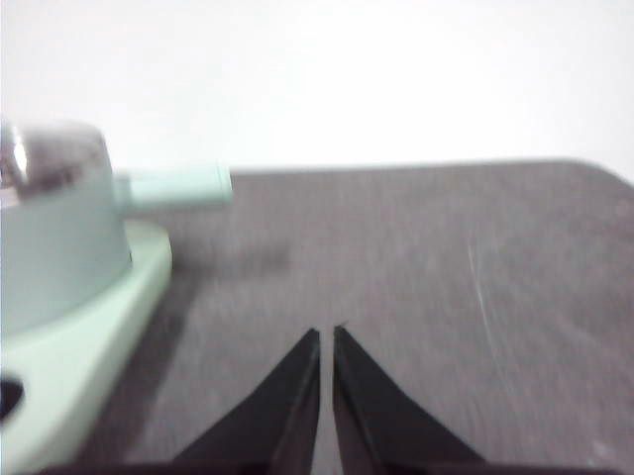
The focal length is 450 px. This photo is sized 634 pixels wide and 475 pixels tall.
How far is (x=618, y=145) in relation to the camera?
73.3 cm

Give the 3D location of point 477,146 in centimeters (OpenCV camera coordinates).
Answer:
(24.8, -14.5, 72.7)

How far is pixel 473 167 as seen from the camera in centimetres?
72.5

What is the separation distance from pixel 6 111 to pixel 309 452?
31.25 inches

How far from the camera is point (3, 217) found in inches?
9.76

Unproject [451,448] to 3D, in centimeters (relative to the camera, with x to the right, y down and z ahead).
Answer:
(1.9, 3.3, 6.9)

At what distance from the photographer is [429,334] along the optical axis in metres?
0.354

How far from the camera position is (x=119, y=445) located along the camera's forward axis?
0.267 metres

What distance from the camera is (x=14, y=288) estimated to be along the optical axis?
0.264m

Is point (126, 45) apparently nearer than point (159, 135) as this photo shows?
Yes

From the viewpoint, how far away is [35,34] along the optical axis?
0.640 metres

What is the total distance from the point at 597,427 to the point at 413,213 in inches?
13.10

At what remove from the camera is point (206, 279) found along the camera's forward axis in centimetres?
43.4

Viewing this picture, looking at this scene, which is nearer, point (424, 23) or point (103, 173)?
point (103, 173)

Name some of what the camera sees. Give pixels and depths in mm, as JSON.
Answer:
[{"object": "steamer", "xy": [50, 238], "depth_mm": 270}]

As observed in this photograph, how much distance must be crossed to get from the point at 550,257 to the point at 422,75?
1.160 feet

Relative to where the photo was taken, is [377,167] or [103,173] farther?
[377,167]

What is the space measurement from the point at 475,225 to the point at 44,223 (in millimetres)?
436
